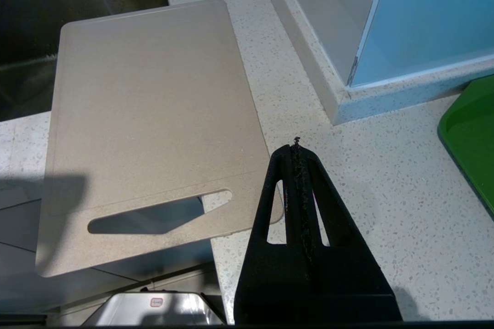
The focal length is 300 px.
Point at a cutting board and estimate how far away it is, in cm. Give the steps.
Position in the image: (157, 140)
Edge pixels: (47, 152), (253, 105)
Size in the image = √((253 - 47)² + (152 - 105)²) = 211 px
Physical size ≈ 26.2 cm
Distance from the camera = focal length × physical size / size in the image = 300 × 26.2 / 211 = 37.3 cm
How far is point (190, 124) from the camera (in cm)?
37.2
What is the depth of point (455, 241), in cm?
30.4
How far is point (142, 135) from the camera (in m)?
0.366
